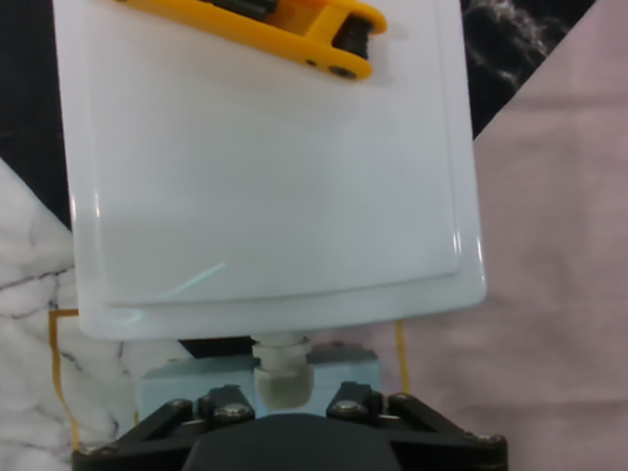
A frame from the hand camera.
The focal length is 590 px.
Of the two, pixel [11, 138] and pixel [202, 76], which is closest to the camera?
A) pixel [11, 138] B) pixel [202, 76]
B
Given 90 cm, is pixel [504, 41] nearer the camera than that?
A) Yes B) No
A
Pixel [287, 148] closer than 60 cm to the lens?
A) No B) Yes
B
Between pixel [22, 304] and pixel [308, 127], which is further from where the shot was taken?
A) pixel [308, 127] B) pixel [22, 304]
B
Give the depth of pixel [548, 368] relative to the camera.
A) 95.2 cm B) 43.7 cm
B
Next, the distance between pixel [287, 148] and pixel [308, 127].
1.2 cm
